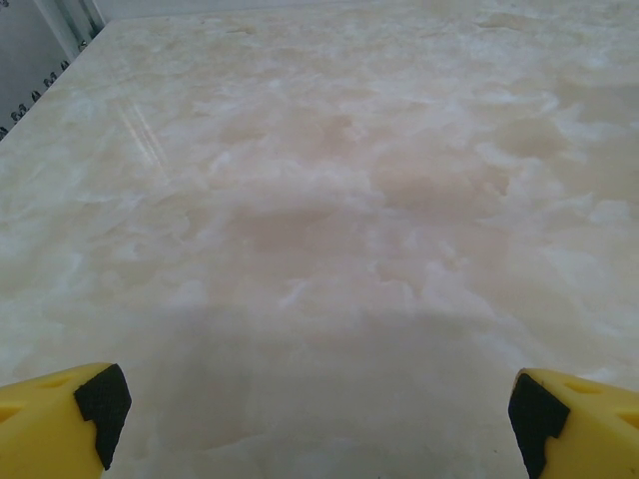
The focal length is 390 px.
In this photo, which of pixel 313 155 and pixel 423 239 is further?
pixel 313 155

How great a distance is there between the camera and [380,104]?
10.09 inches

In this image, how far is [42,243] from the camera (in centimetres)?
21.3

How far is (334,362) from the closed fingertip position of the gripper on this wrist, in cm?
6.2

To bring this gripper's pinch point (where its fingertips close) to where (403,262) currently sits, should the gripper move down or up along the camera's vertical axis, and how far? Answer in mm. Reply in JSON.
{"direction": "up", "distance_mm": 25}

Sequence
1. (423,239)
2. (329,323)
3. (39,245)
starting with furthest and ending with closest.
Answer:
(39,245), (423,239), (329,323)

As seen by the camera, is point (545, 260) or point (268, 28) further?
point (268, 28)

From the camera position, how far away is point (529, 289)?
0.164 m

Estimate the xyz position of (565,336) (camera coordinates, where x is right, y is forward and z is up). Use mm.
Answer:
(98, 150, -36)

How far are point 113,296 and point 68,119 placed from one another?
180 mm

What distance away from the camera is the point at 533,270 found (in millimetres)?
169

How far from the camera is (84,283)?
192 mm

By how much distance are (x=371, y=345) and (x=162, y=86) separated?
260mm

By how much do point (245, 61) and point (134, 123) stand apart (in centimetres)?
10.1

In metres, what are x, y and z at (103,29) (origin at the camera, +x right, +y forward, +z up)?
(-0.208, 0.385, 0.212)

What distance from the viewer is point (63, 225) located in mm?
220

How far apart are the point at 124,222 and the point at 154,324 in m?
0.072

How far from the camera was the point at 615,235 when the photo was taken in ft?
0.575

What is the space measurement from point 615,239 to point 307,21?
0.293 meters

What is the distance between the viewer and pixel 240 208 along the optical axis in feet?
0.696

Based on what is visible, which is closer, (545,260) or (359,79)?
(545,260)

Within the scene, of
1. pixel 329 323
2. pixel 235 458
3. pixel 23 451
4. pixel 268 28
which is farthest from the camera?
pixel 268 28

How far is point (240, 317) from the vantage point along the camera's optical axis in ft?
0.561

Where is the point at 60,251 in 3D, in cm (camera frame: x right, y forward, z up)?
(-13.5, 20.7, -0.5)

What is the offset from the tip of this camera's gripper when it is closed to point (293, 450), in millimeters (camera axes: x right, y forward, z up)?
(-8, 43, -38)

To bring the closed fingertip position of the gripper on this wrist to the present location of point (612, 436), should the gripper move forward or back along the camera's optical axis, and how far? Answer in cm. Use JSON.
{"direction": "back", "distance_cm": 3.1}

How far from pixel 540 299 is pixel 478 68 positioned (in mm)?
182
